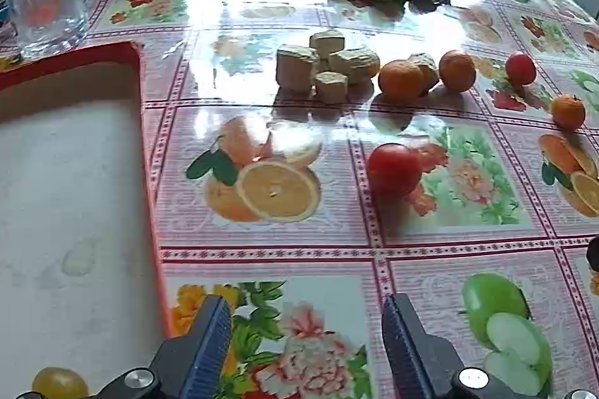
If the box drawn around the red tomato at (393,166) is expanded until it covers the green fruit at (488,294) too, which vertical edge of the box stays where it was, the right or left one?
left
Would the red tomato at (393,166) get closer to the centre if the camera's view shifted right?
yes
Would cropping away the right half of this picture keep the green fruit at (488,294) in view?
no
